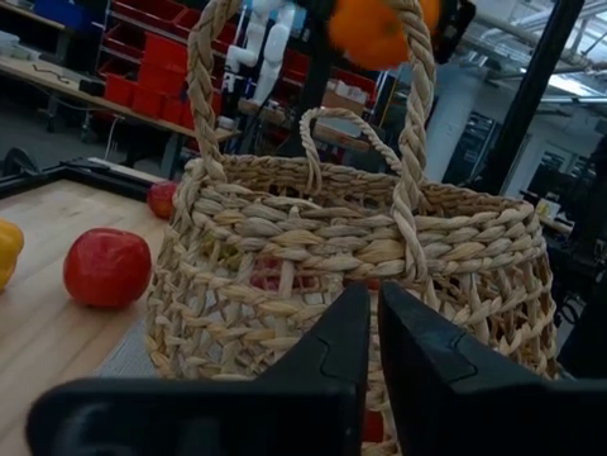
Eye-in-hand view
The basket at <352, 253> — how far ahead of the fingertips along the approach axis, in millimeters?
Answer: approx. 54 millimeters
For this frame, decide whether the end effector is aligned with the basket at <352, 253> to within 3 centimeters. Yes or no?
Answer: yes
